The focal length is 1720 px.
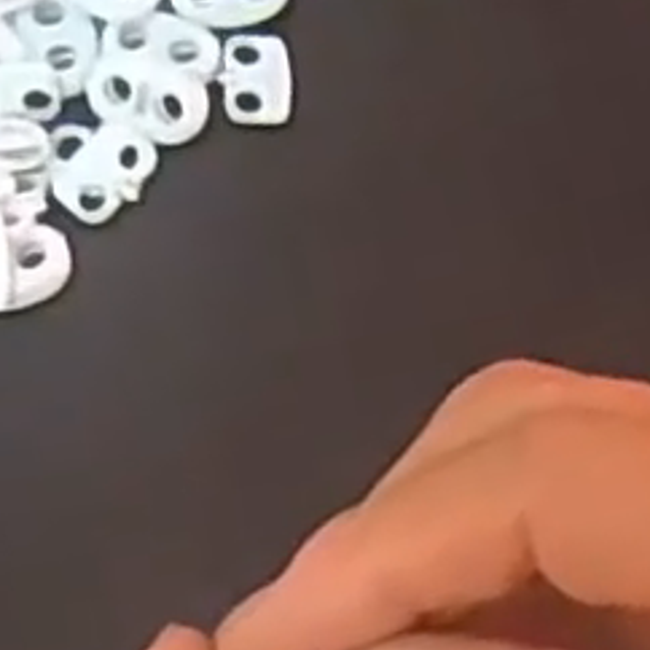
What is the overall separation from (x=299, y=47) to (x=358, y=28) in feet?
0.040

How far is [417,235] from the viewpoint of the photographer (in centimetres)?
32.0

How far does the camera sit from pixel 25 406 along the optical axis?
30.8cm

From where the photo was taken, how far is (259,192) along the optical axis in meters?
0.319

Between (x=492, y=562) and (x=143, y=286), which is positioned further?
(x=143, y=286)

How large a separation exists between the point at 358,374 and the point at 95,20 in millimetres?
83

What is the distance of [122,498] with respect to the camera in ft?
1.013

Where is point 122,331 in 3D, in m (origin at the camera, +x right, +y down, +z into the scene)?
(-0.036, 0.001, 0.313)

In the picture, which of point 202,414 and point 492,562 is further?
point 202,414

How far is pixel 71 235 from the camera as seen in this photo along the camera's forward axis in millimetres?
311

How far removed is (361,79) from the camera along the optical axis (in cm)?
32.5

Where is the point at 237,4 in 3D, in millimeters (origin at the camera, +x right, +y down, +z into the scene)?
(-16, -61, 325)

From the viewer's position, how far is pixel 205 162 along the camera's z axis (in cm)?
31.9

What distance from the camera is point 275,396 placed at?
31.5 cm

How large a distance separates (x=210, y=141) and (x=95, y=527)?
0.239 feet

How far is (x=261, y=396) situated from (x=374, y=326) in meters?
0.024

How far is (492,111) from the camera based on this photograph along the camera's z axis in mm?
325

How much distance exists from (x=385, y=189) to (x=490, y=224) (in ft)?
0.068

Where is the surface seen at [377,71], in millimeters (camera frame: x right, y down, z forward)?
(10, -48, 326)

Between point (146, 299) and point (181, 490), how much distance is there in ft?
0.114
